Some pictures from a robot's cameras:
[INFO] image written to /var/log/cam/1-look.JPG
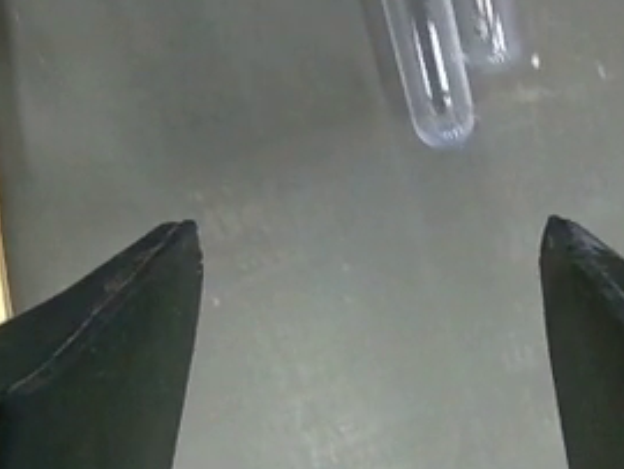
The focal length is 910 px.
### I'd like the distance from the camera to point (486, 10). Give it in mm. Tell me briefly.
The camera's distance to point (486, 10) comes out to 175 mm.

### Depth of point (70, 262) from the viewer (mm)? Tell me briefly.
The camera is separated from point (70, 262) by 181 mm.

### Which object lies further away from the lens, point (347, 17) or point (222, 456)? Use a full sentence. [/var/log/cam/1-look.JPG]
Between point (347, 17) and point (222, 456), the greater distance from the camera belongs to point (222, 456).

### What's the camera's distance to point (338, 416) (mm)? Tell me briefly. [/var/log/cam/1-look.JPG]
The distance from the camera to point (338, 416) is 212 mm.

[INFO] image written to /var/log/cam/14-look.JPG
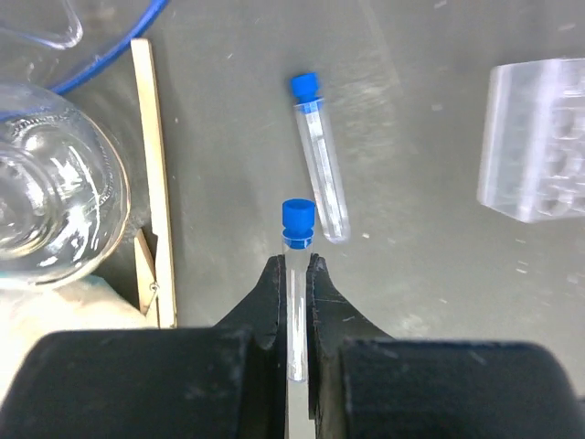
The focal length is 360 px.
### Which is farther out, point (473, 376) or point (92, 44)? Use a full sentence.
In terms of distance to the camera, between point (473, 376) and point (92, 44) the larger belongs to point (92, 44).

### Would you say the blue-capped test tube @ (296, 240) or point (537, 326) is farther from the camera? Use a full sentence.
Depth comparison of the blue-capped test tube @ (296, 240) and point (537, 326): the farther is point (537, 326).

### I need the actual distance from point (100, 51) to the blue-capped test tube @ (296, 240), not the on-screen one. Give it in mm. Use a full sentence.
Going straight from point (100, 51) to the blue-capped test tube @ (296, 240) covers 121 mm.

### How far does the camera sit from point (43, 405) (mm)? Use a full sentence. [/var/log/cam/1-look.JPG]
The estimated depth of point (43, 405) from the camera is 84 mm.

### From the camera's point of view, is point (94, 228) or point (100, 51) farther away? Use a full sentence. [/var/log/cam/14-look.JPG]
Of point (100, 51) and point (94, 228), the camera is farther from point (100, 51).

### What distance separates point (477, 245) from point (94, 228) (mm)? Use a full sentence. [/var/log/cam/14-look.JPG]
The real-world distance between point (477, 245) and point (94, 228) is approximately 206 mm.

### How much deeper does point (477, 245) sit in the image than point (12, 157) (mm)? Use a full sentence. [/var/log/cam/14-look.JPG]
The front-to-back separation from point (12, 157) back to point (477, 245) is 105 mm.

